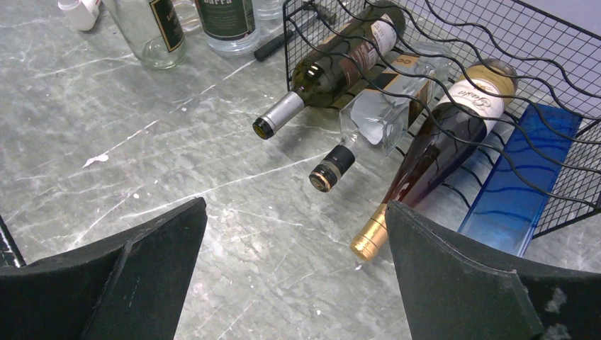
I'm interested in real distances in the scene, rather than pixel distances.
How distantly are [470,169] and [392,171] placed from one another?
105mm

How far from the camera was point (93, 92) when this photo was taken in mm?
462

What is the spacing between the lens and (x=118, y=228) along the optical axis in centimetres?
37.1

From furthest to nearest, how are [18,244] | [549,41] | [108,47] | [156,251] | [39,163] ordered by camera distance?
[108,47] > [549,41] > [39,163] > [18,244] > [156,251]

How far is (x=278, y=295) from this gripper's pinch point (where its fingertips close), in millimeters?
232

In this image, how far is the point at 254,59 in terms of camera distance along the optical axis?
0.50 m

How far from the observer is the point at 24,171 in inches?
15.76

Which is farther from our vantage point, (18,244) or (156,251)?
(18,244)

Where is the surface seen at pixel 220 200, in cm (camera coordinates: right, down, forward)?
(-10.9, 4.1, 39.1)

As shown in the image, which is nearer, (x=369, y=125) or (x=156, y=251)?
(x=156, y=251)

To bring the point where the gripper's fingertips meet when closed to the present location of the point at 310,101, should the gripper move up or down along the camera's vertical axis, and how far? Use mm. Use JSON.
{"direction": "up", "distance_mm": 107}

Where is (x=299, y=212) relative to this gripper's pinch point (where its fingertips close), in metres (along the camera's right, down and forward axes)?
(-0.003, 0.036, 0.239)

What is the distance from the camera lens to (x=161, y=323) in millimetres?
105

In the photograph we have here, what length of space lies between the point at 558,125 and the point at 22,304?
1.607ft

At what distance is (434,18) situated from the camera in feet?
1.82

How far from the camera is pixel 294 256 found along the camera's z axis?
1.194 ft

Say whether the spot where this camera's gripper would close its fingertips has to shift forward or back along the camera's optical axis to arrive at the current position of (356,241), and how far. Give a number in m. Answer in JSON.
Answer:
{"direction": "forward", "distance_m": 0.183}

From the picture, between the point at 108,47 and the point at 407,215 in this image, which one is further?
the point at 108,47

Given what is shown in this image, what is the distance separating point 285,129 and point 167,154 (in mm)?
165

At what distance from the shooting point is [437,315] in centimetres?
9.0

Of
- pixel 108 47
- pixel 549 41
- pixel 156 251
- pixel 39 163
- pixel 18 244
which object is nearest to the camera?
pixel 156 251

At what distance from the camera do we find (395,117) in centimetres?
36.0

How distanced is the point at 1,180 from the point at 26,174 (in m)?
0.03

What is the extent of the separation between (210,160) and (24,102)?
300 millimetres

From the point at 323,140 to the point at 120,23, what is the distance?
12.60 inches

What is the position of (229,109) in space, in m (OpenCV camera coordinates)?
(-0.114, -0.088, 0.456)

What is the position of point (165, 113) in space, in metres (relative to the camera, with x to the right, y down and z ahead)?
(-0.206, -0.080, 0.449)
